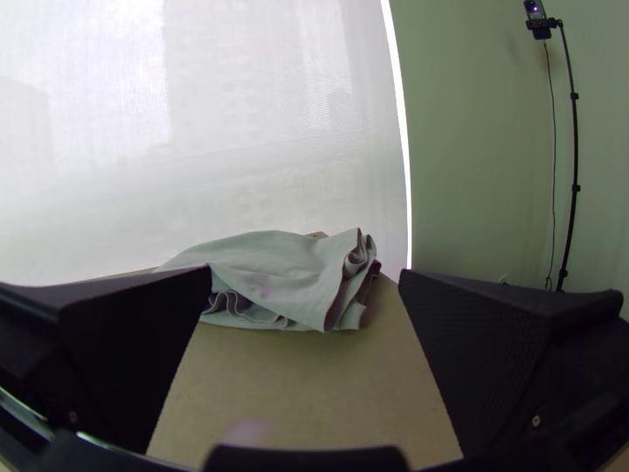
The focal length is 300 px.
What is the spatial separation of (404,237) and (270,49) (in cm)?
55.3

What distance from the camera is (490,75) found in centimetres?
70.1

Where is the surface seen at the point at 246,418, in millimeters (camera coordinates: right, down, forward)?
(-53, 150, 207)

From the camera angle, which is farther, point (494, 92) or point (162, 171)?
point (494, 92)

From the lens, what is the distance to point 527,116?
30.91 inches

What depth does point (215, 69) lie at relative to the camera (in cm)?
48.4

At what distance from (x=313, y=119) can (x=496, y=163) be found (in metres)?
0.603

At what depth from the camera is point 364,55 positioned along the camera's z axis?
586 millimetres

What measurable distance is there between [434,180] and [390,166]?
0.145m

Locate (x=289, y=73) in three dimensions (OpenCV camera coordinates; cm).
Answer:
(-4.9, -32.4, 54.0)

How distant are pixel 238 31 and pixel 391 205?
528mm

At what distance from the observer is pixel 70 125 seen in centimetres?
40.3

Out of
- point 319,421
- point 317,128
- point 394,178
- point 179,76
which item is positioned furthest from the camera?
point 394,178

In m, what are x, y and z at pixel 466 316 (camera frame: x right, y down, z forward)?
(0.038, 0.021, 0.067)

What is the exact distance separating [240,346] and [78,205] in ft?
1.457

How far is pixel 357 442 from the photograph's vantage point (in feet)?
0.584

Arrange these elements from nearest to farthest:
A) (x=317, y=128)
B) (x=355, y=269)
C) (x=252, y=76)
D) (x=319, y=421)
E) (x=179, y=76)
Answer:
(x=319, y=421), (x=355, y=269), (x=179, y=76), (x=252, y=76), (x=317, y=128)

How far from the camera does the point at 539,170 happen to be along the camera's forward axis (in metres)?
0.863

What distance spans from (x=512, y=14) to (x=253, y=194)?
1.088m

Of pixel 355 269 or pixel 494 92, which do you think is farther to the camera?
pixel 494 92

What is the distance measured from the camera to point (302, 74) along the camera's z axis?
550mm

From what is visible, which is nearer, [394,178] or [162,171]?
[162,171]

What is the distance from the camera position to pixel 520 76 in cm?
73.9
